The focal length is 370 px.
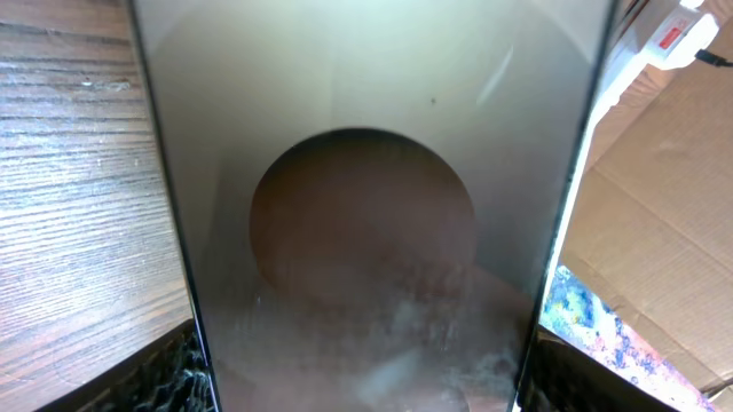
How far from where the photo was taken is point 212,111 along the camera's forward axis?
66 millimetres

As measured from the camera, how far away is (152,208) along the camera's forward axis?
0.579 feet

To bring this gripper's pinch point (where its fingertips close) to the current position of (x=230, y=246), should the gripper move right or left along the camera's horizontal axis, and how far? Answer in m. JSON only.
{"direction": "left", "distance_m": 0.027}

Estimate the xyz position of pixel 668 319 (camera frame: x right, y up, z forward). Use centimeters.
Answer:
(60.4, -22.7, 73.9)

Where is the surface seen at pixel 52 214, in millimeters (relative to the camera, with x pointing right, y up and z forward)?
(-127, -3, 148)

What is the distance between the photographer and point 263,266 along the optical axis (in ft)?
0.258

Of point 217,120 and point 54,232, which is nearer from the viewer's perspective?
point 217,120

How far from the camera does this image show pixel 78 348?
214 mm

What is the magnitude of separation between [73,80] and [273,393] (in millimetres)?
118

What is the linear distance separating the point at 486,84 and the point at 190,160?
0.055 m

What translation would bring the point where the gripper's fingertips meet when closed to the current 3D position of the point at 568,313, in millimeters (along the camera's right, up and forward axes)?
(490, -224, 803)

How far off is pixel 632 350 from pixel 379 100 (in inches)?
39.26

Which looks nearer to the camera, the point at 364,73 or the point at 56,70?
the point at 364,73

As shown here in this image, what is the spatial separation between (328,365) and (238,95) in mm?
64

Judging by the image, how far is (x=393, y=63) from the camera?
2.42 inches

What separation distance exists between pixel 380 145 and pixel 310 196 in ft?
0.054

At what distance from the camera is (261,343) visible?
0.286ft

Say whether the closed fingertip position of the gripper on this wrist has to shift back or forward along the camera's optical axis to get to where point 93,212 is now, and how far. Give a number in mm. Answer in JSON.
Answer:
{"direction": "forward", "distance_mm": 63}

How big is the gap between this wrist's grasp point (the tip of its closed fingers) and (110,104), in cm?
12.1

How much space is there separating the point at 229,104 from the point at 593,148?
2.397 ft

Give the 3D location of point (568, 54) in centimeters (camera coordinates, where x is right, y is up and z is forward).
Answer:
(3.2, 2.4, 5.9)

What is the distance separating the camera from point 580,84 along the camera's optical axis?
6.0cm

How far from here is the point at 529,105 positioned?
0.204ft

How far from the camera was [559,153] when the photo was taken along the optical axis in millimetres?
65

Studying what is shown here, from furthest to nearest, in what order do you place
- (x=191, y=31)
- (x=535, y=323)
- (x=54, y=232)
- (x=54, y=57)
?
(x=54, y=232) → (x=54, y=57) → (x=535, y=323) → (x=191, y=31)

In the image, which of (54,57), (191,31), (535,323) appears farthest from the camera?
(54,57)

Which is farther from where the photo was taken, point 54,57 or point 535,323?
point 54,57
